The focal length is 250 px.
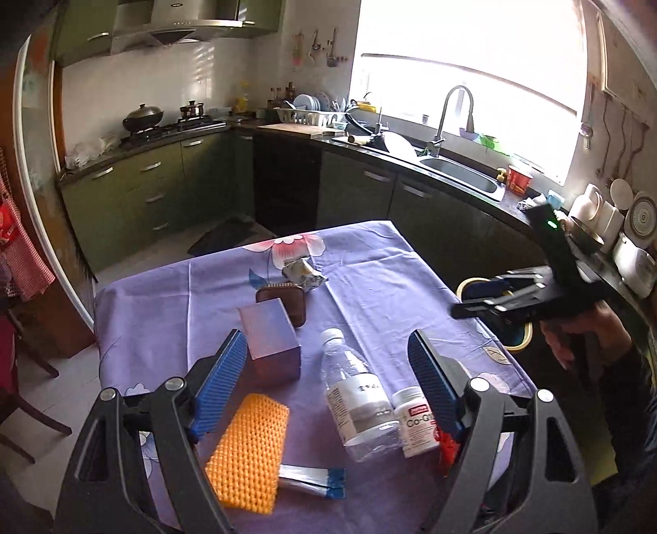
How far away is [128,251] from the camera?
4.412 ft

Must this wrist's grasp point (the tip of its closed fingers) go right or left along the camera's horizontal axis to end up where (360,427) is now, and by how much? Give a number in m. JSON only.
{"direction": "right", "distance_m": 0.034}

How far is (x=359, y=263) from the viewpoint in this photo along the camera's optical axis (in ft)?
1.643

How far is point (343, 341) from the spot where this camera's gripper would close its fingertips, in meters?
0.206

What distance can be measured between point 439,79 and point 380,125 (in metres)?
0.504

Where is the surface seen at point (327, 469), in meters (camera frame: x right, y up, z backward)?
(0.002, -0.218, -0.213)

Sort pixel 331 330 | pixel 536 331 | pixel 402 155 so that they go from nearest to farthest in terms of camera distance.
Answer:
pixel 331 330 → pixel 536 331 → pixel 402 155

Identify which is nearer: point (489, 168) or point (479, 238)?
point (479, 238)

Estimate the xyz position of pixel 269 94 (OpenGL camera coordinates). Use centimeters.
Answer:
(-45.4, 141.2, -165.1)

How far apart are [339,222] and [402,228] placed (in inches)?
13.56

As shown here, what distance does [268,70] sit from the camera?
5.244 feet

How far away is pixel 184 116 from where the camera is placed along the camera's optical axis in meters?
1.397

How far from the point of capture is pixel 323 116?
1.307 m

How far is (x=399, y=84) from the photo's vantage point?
122.3 cm

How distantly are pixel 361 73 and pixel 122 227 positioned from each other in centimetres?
189.9

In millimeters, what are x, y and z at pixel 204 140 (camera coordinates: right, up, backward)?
(-819, 872, -1409)

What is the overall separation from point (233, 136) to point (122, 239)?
3.442 feet

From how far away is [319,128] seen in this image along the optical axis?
1.268m

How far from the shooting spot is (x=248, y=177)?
1628 millimetres

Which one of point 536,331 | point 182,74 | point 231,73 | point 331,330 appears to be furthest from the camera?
point 231,73

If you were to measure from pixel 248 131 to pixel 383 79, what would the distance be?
3.115 ft

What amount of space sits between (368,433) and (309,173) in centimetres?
121.4

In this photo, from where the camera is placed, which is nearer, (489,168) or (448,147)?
(489,168)

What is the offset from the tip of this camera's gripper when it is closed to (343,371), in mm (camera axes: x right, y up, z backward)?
(21, -83, -144)

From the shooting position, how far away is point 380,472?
0.213 m

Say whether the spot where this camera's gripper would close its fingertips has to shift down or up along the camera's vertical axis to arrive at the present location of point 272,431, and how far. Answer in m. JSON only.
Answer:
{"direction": "down", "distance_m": 0.132}

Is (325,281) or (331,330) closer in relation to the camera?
(331,330)
